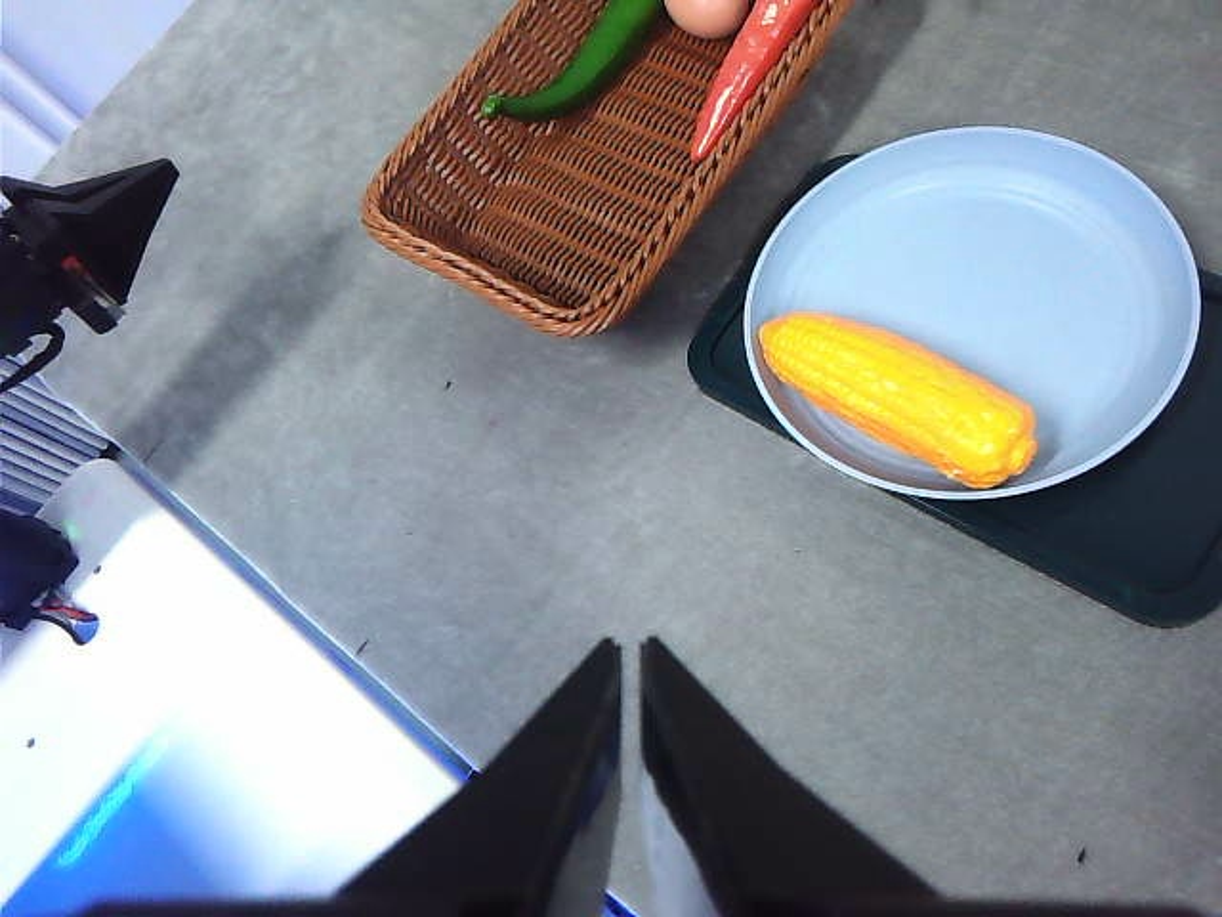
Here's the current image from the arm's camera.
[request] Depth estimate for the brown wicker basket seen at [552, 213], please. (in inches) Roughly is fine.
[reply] 21 inches
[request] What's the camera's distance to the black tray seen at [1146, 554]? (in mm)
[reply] 365 millimeters
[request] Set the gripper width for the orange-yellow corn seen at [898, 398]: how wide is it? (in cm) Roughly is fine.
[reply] 5 centimeters
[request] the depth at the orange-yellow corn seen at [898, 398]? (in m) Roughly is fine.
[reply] 0.38 meters
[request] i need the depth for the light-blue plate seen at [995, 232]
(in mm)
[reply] 438 millimeters
